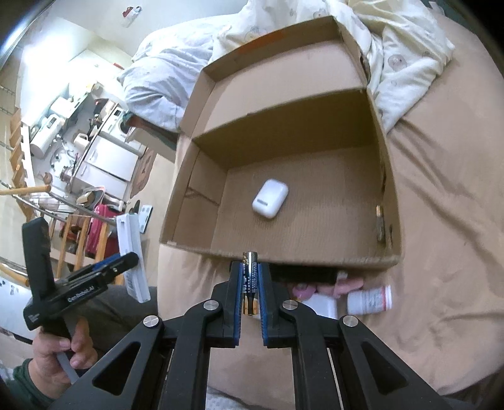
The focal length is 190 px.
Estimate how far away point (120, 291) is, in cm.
33.1
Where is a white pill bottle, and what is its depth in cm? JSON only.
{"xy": [370, 299], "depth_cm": 15.2}
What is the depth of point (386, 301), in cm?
14.1
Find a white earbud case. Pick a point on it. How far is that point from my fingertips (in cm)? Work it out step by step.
Where the fingertips would meet: pixel (252, 272), depth: about 12.9 cm
White earbud case: pixel (270, 198), depth: about 27.0 cm
Ahead = object depth - fingertip depth = 27.0 - 12.9 = 14.1 cm
Right of the fingertips: about 2.7 cm
Down from the fingertips: about -6.5 cm
Total distance = sqrt(ahead^2 + right^2 + down^2) = sqrt(14.1^2 + 2.7^2 + (-6.5)^2) = 15.8 cm
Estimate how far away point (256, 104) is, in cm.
22.9
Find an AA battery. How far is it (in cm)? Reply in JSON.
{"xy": [250, 284], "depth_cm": 10.6}
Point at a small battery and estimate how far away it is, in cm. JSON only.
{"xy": [380, 224], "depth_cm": 18.7}
